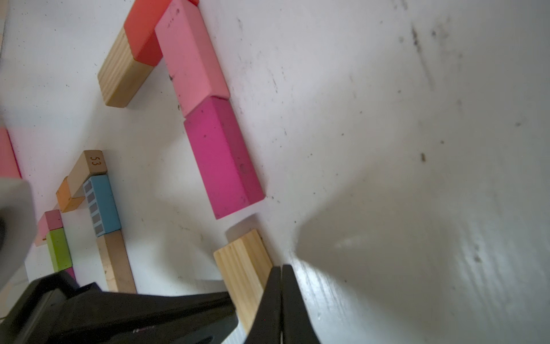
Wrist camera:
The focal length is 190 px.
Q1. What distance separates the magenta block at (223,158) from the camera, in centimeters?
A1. About 10.7 centimeters from the camera.

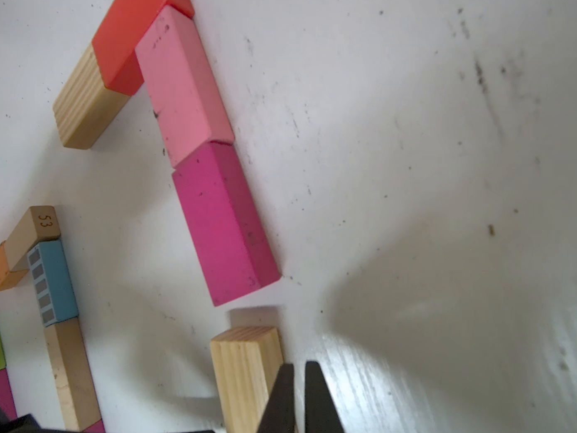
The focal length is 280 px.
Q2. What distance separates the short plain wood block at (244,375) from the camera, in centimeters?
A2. About 12.1 centimeters from the camera.

